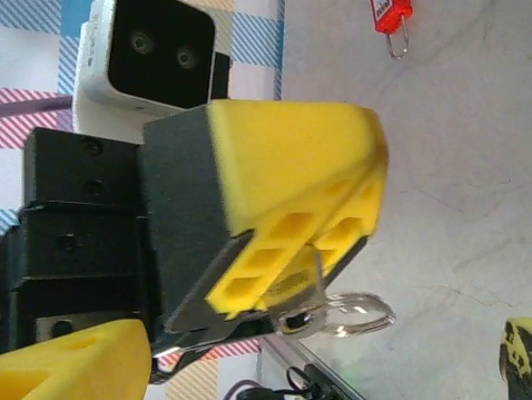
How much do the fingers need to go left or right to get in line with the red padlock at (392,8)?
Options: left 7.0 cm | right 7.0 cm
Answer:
right 7.0 cm
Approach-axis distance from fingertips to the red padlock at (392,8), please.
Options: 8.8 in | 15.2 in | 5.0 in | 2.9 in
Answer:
15.2 in
